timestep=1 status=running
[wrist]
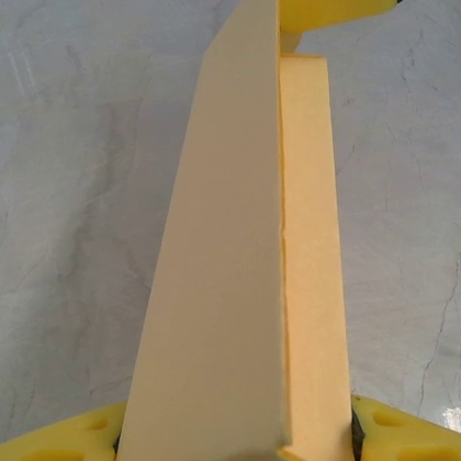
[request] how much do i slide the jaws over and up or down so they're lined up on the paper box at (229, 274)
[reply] Left: 0.1 in; up: 1.4 in
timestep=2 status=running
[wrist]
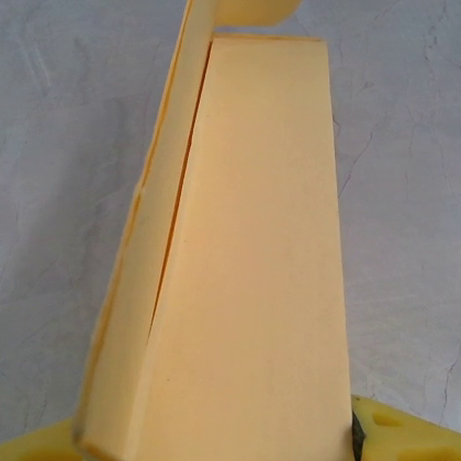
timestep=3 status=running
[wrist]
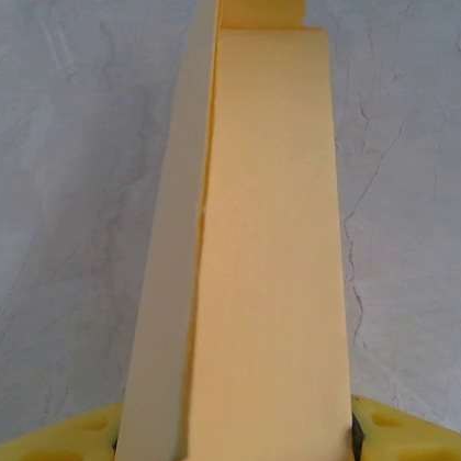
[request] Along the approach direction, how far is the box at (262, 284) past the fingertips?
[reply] ~0.3 in
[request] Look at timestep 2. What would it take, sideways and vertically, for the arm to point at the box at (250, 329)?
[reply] Right: 0.1 in; up: 1.0 in
